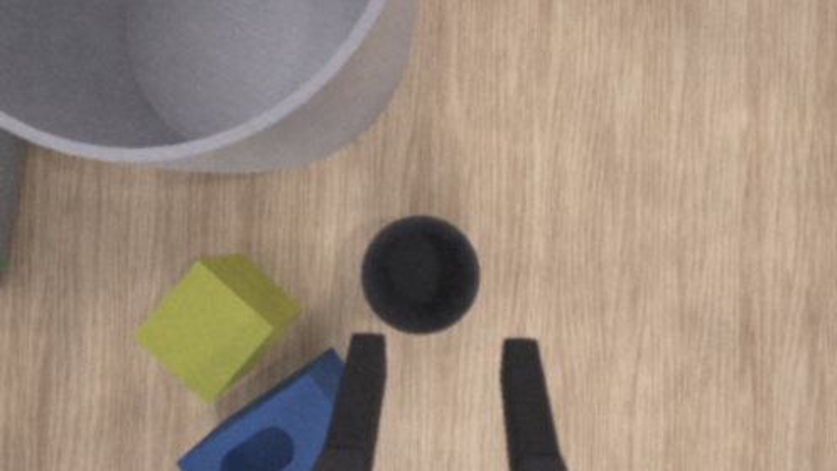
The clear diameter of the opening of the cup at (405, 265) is 46 millimeters.
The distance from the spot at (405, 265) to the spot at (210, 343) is 88 millimeters.
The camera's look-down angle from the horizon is 86°.
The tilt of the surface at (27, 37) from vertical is 3°.
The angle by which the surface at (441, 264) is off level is 0°.
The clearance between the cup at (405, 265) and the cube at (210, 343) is 37 millimeters.
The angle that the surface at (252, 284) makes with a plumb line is 0°.
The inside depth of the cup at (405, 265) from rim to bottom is 31 millimeters.
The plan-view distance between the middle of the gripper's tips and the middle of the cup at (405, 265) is 13 millimeters.
